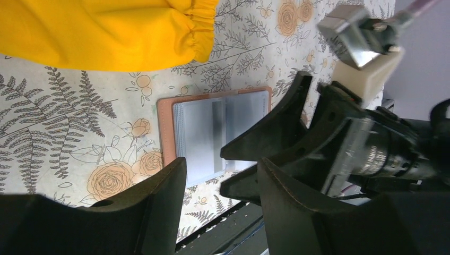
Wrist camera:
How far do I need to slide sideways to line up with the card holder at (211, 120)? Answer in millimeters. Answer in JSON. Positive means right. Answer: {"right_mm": -14}
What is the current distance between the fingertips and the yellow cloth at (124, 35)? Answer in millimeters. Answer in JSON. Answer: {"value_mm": 113}
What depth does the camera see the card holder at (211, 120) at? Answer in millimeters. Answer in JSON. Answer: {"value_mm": 257}
